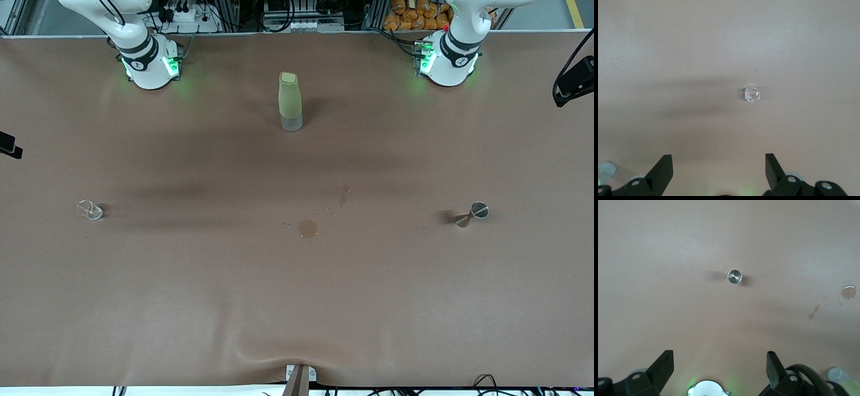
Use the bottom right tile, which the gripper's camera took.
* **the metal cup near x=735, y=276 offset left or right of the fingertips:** Right: 26mm
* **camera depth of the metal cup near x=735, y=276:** 550mm
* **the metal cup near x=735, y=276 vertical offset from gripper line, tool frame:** Up: 107mm
